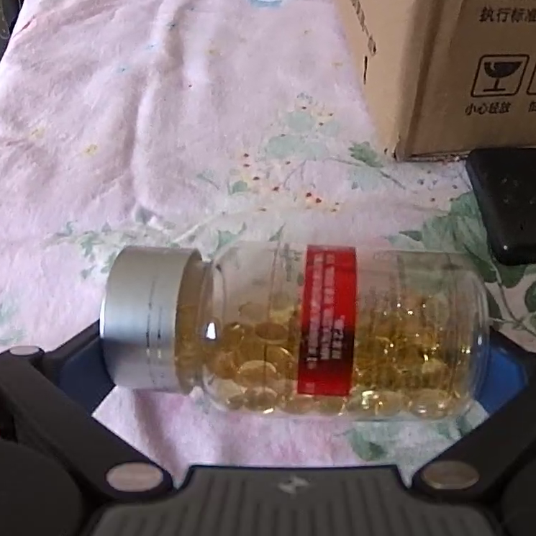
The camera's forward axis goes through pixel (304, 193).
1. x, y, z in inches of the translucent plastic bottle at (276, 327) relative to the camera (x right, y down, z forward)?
(-0.1, 1.2, 4.5)
